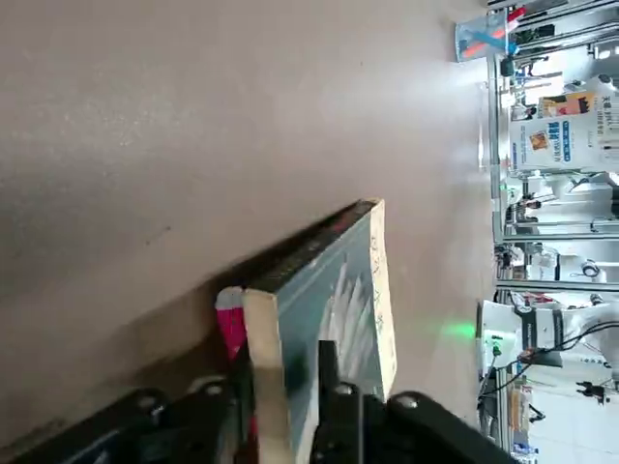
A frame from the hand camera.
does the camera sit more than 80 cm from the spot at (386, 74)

No.

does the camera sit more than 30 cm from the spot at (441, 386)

Yes.

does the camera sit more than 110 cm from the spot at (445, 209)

No.

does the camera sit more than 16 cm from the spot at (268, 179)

Yes.

